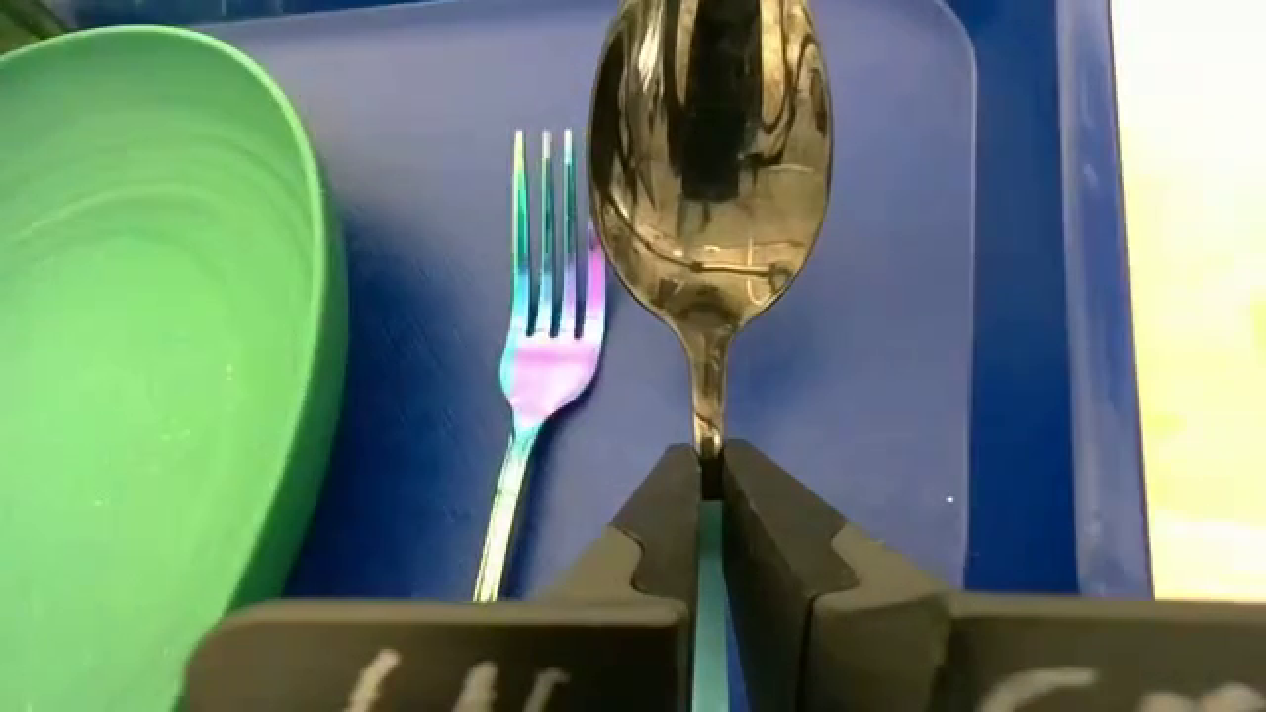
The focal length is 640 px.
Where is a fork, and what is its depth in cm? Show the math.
Position in the image: (550, 353)
Opposite edges: (500, 364), (595, 373)
Apparent size = √((595 - 500)² + (373 - 364)²) = 95 px
Actual size ≈ 2.3 cm
Depth = focal length · actual size / apparent size = 640 · 2.3 / 95 = 15.5 cm
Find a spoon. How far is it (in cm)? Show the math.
Position in the image: (709, 111)
Opposite edges: (604, 244), (812, 244)
Apparent size = 812 - 604 = 208 px
Actual size ≈ 3.4 cm
Depth = focal length · actual size / apparent size = 640 · 3.4 / 208 = 10.5 cm
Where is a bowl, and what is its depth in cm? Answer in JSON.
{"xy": [173, 287], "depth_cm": 18.6}
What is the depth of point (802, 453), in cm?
13.0
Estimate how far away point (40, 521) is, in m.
0.169
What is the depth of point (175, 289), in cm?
18.6
